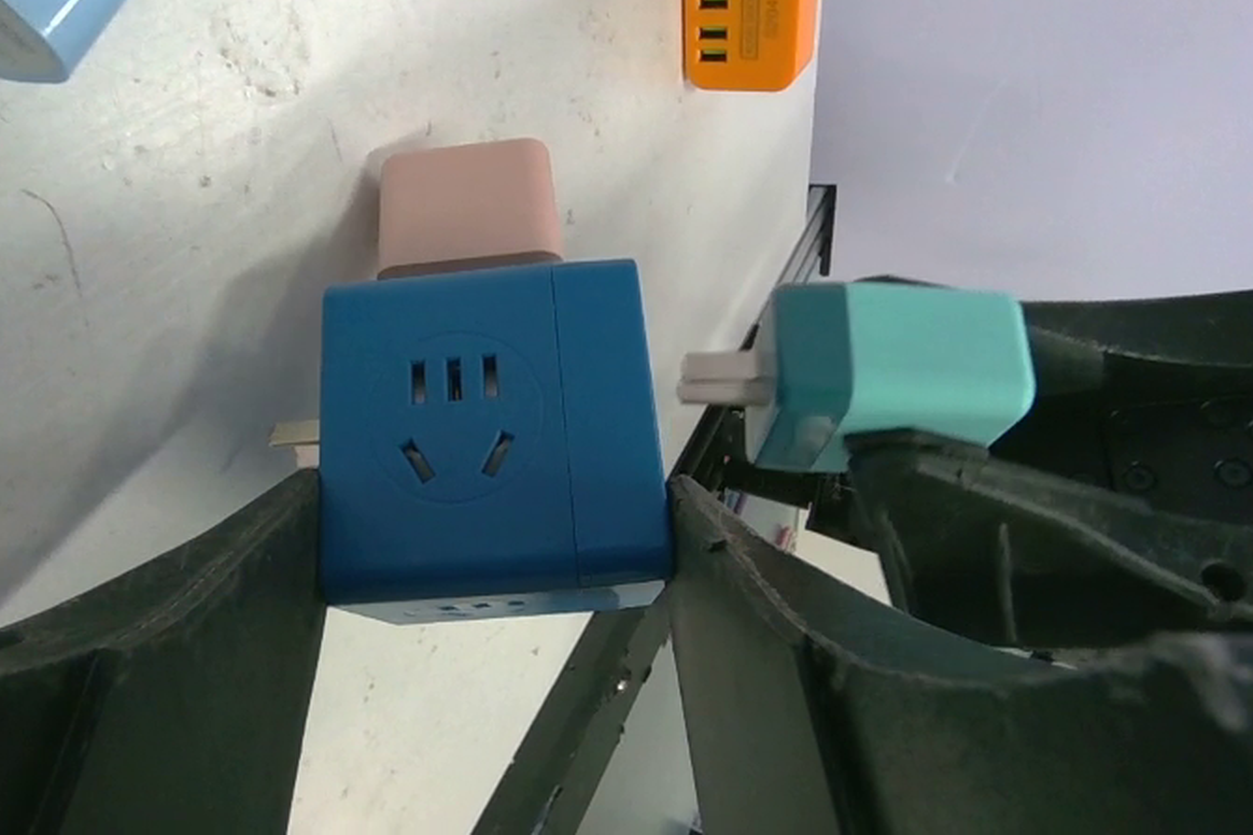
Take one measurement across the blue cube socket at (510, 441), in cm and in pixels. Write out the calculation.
Actual span ≈ 5.6 cm
Endpoints: (322, 454), (655, 431)
Span in pixels = √((655 − 322)² + (454 − 431)²) = 334 px
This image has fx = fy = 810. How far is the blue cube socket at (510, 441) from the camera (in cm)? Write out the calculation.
Depth = focal length × actual span ÷ span in pixels = 810 × 5.6 ÷ 334 = 13.6 cm
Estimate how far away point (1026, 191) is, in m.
0.642
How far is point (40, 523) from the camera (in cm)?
14.0
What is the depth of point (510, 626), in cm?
32.3
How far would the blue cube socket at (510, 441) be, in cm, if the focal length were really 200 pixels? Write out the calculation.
Depth = focal length × actual span ÷ span in pixels = 200 × 5.6 ÷ 334 = 3.4 cm
